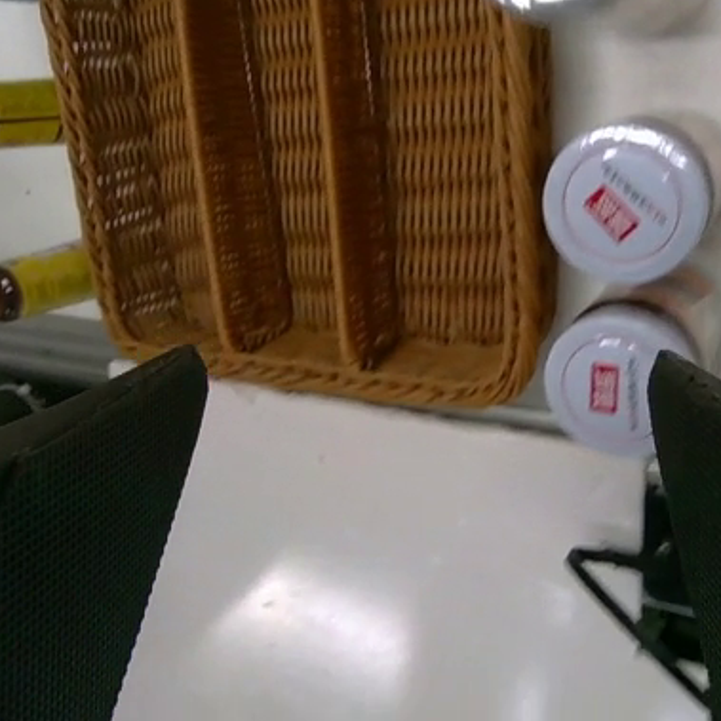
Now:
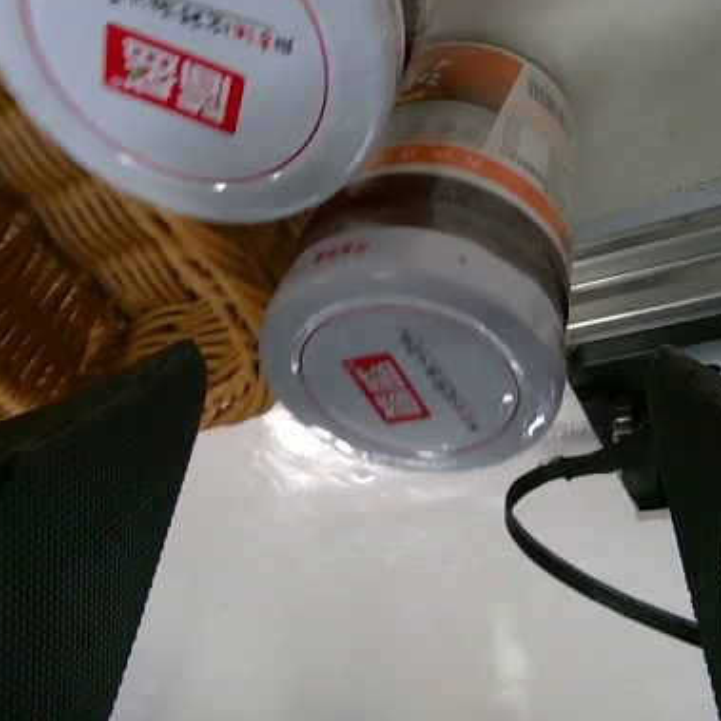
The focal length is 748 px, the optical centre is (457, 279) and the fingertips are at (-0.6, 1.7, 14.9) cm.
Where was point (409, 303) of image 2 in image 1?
[635, 349]
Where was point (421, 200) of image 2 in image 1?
[654, 313]
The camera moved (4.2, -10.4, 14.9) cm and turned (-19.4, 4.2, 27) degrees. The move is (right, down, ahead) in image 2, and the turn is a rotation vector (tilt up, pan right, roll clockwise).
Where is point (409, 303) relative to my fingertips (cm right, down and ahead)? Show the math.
In image 1: (635, 349)
Lens distortion: small
Corrected for the turn = (635, 349) rotated by (19.4, -4.2, -27) degrees = (538, 22)
Disparity in y = 22 - 303 = -281 px
Pixels from centre = 22 - 279 = -257 px
Depth = (focal length * move down - pixels from centre * move ahead) / disparity = (748 * (-10.4) - (-257) * 14.9) / (-281) = (-7779.2 - (-3829.3)) / (-281) = -3949.9 / (-281) = 14.1 cm
Right of the camera = (x - centre x) * depth / focal length = (409 - 457) * 14.1 / 748 = -0.9 cm
Down from the camera = (y - centre y) * depth / focal length = (303 - 279) * 14.1 / 748 = 0.5 cm
Offset = (right, down, depth) - fingertips = (-0.9, 0.5, 14.1) - (-0.6, 1.7, 14.9) = (-0.3, -1.2, -0.8) cm
Between the fingers? maybe
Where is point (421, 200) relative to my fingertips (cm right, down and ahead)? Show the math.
In image 1: (654, 313)
Lens distortion: small
Corrected for the turn = (654, 313) rotated by (19.4, -4.2, -27) degrees = (541, -23)
Disparity in y = -23 - 200 = -223 px
Pixels from centre = -23 - 279 = -302 px
Depth = (focal length * move down - pixels from centre * move ahead) / disparity = (748 * (-10.4) - (-302) * 14.9) / (-223) = (-7779.2 - (-4499.8)) / (-223) = -3279.4 / (-223) = 14.7 cm
Right of the camera = (x - centre x) * depth / focal length = (421 - 457) * 14.7 / 748 = -0.7 cm
Down from the camera = (y - centre y) * depth / focal length = (200 - 279) * 14.7 / 748 = -1.6 cm
Offset = (right, down, depth) - fingertips = (-0.7, -1.6, 14.7) - (-0.6, 1.7, 14.9) = (-0.1, -3.3, -0.2) cm
Between the fingers? no
